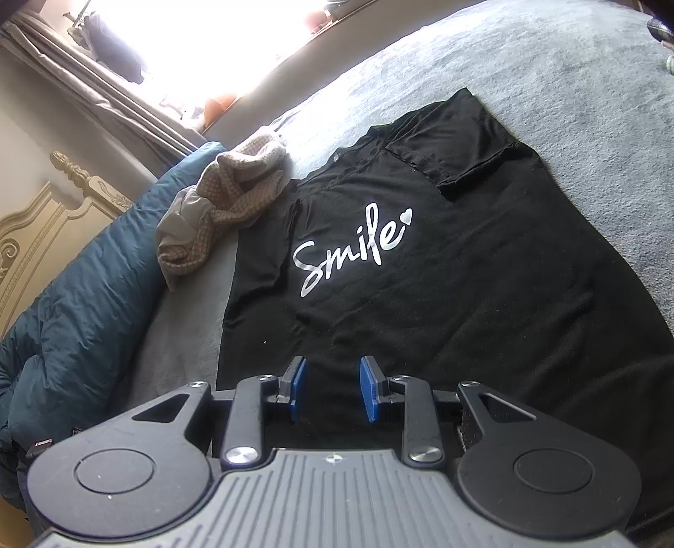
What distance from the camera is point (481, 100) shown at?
344 millimetres

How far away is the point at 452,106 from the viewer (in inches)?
14.22

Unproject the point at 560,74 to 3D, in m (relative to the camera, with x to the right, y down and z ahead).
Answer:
(0.308, -0.294, 0.267)

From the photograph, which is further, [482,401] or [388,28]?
[388,28]

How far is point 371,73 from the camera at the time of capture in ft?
2.225

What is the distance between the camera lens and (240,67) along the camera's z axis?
5.915 feet

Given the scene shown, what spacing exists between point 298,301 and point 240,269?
0.184 metres

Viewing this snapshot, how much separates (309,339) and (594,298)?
0.265 meters

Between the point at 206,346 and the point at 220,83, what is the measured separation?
5.839ft

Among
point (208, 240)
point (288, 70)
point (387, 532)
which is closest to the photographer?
point (387, 532)

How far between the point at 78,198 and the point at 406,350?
168.7 centimetres

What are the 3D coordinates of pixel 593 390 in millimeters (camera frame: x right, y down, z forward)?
(161, 63, 139)

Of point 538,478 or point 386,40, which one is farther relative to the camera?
point 386,40

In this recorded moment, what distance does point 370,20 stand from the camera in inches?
43.60

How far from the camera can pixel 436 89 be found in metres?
0.433

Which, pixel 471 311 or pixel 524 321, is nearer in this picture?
pixel 524 321

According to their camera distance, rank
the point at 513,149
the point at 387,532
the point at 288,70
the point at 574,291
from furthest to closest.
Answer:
the point at 288,70 > the point at 513,149 > the point at 574,291 > the point at 387,532

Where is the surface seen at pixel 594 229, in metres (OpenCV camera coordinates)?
(0.201, -0.047, 0.180)

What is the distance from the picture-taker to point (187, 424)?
63mm

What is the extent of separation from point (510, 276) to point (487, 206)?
3.13 inches

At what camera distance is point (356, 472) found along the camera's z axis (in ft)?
0.175

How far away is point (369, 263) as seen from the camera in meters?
0.322

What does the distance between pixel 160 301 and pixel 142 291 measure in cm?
6.5
